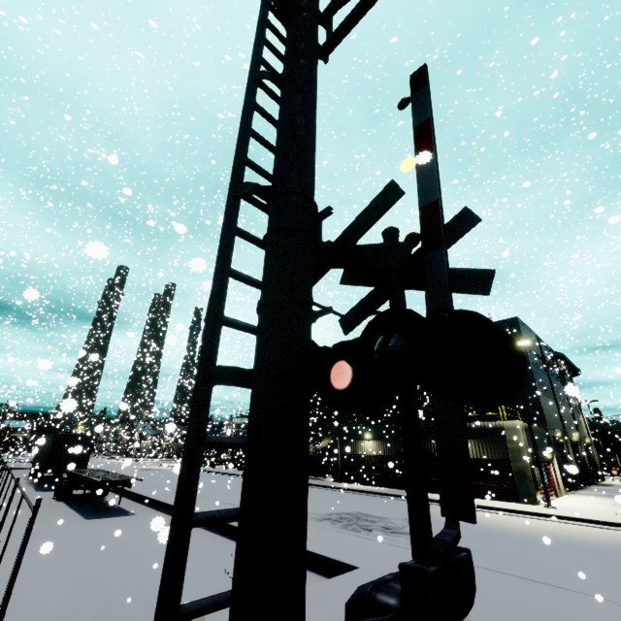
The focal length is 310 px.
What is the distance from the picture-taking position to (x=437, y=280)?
310 centimetres

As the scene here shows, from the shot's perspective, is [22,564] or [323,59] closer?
[323,59]

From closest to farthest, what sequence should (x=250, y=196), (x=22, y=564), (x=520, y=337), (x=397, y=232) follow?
1. (x=250, y=196)
2. (x=397, y=232)
3. (x=22, y=564)
4. (x=520, y=337)

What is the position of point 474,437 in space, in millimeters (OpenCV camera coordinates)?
(11951, 9201, 22562)

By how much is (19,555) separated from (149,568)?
7.10 meters

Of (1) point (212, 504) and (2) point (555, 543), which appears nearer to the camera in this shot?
(2) point (555, 543)

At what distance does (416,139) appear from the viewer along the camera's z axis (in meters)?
3.90

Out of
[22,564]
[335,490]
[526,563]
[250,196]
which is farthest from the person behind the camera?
[335,490]

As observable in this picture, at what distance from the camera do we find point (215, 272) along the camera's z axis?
280 centimetres

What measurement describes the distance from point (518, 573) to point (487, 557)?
2.62 meters

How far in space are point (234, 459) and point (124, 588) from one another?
3721 cm

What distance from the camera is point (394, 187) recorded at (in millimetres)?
2855

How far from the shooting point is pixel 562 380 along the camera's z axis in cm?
3856

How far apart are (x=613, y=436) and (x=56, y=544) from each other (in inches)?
3779

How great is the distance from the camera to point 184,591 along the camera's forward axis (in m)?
7.54

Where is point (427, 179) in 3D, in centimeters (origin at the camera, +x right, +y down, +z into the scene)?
(135, -150, 358)

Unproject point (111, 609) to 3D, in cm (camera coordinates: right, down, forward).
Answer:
(-396, 595, 617)

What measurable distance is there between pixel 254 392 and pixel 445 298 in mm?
1993

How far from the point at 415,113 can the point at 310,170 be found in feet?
6.87

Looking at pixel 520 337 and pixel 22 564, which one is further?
pixel 520 337

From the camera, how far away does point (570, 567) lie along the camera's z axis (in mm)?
9227

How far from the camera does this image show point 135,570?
8.74 meters

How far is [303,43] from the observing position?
379 centimetres
